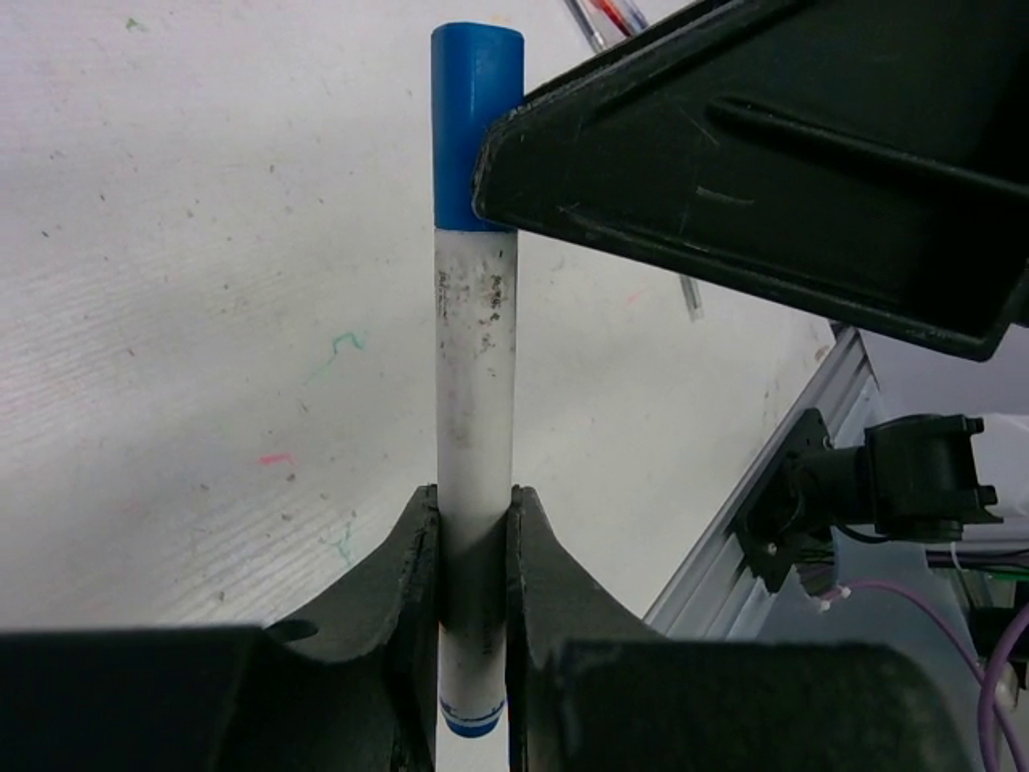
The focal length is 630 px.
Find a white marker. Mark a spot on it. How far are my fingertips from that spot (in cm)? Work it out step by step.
Where the fingertips would meet: pixel (489, 494), depth ≈ 14.8 cm
White marker: pixel (476, 57), depth ≈ 9.5 cm
Ahead = object depth - fingertip depth = 9.5 - 14.8 = -5.3 cm
Right of the fingertips ≈ 0.1 cm
Down from the fingertips ≈ -7.5 cm
Distance = sqrt(ahead^2 + right^2 + down^2) = sqrt((-5.3)^2 + 0.1^2 + (-7.5)^2) = 9.2 cm
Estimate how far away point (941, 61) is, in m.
0.088
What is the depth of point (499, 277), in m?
0.106
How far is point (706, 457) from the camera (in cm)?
47.3
